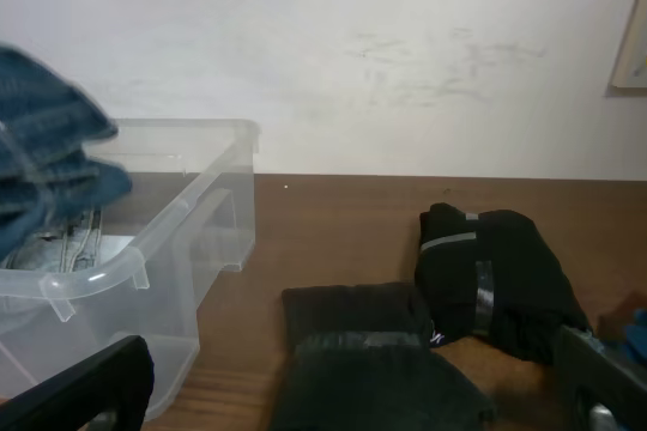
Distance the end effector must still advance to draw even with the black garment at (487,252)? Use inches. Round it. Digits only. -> 9
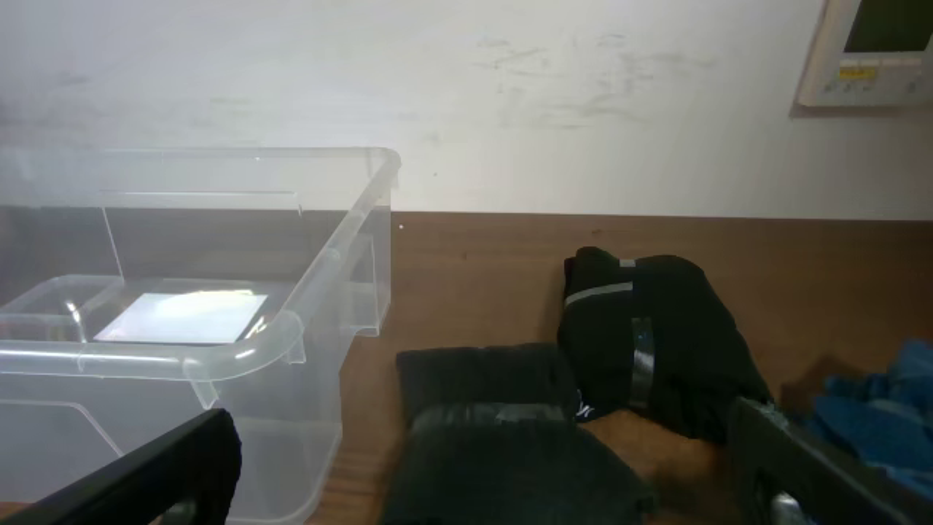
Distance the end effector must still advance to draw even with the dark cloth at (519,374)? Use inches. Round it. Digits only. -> 7
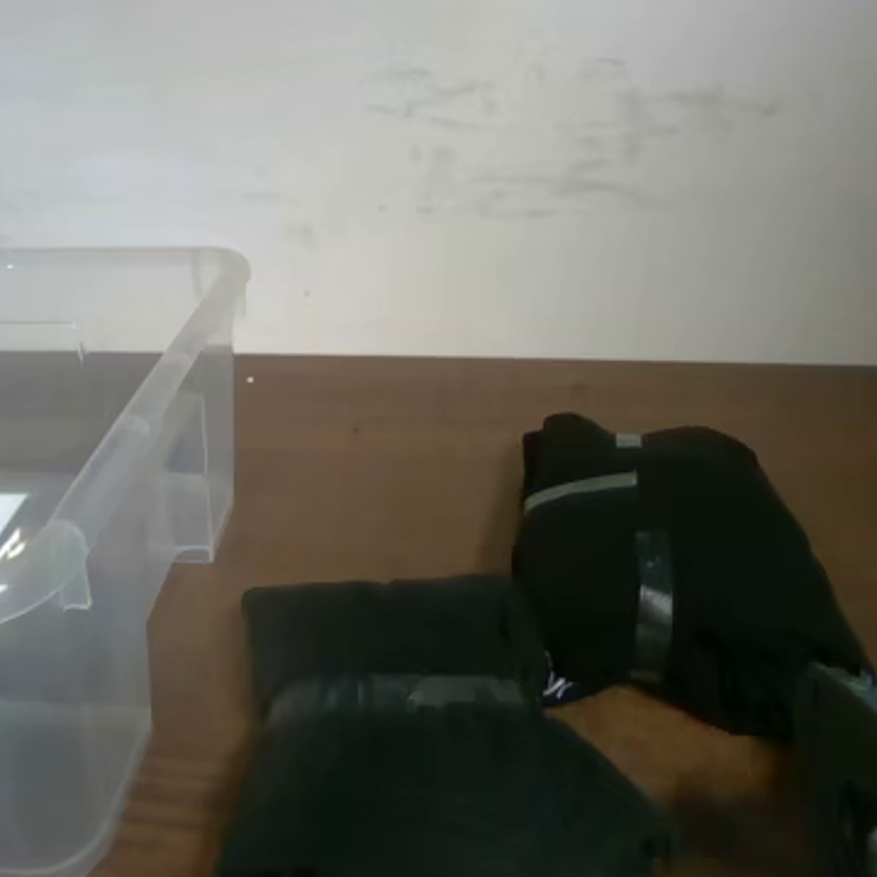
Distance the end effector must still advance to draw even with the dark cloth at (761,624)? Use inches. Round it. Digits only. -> 7
